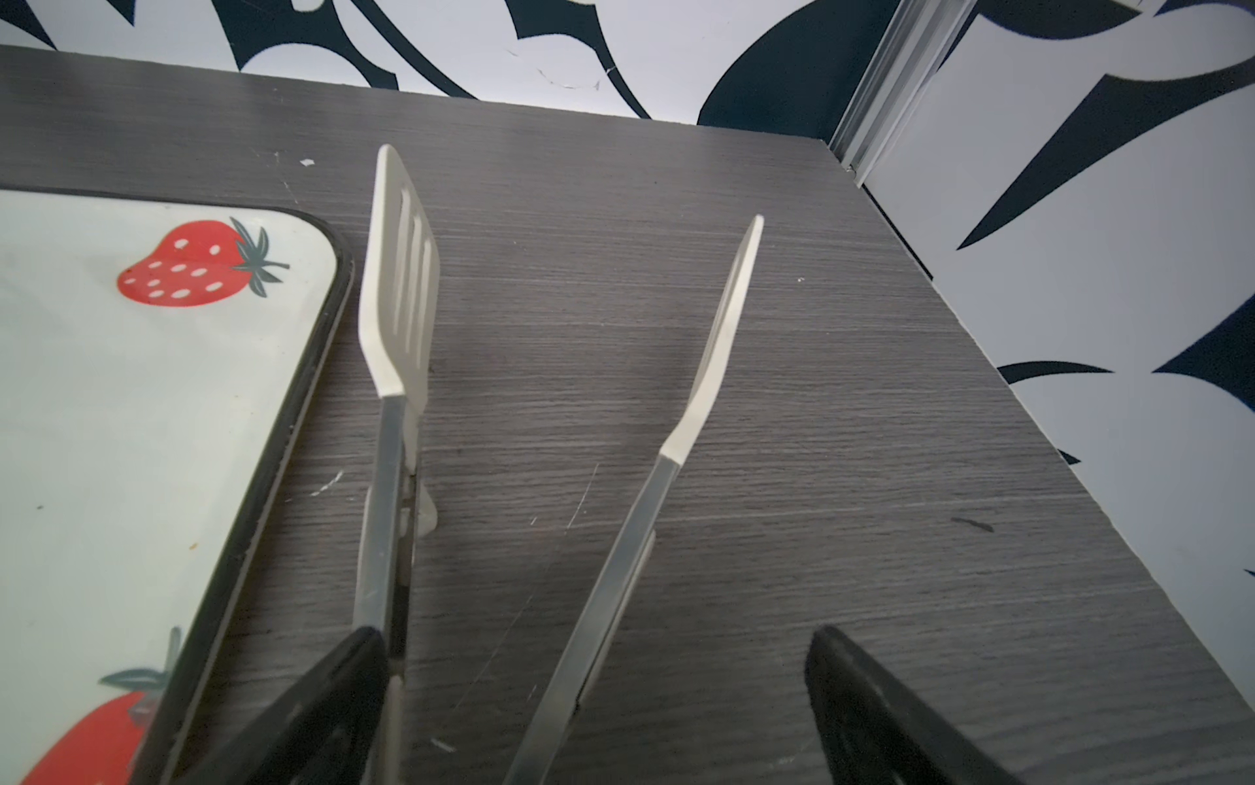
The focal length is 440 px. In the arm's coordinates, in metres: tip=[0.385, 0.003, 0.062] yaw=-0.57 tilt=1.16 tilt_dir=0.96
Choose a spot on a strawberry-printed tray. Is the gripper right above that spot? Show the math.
Strawberry-printed tray: pixel (102, 420)
Spot straight below the gripper: (578, 688)
Error right in the picture ≈ -0.172 m
Error up in the picture ≈ 0.074 m
Picture right, in the arm's axes = (cos(yaw), sin(yaw)) = (cos(-0.57), sin(-0.57)) = (0.842, -0.540)
Picture up, in the arm's axes = (-sin(yaw), cos(yaw)) = (0.540, 0.842)
Move = error right × picture right + error up × picture up = -0.172 × (0.842, -0.540) + 0.074 × (0.540, 0.842) = (-0.105, 0.155) m
Goal = tip + move = (0.385, 0.003) + (-0.105, 0.155) = (0.280, 0.158) m
Length of the move = √((-0.105)² + 0.155²) = 0.187 m
Lined up (within 0.02 m)? 0.187 ≥ 0.02, so no
